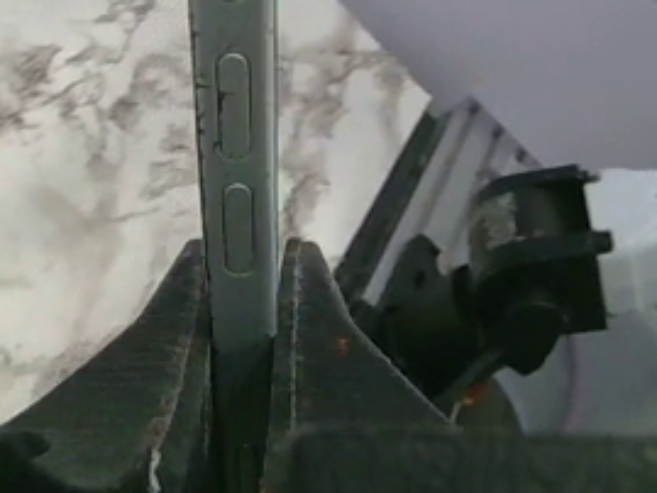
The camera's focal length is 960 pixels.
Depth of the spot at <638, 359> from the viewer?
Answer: around 796 millimeters
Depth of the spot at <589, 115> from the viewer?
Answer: around 805 millimeters
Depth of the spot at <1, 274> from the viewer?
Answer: around 427 millimeters
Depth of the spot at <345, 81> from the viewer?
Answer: around 715 millimeters
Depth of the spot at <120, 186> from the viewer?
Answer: around 504 millimeters
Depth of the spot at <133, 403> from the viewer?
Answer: around 85 millimeters
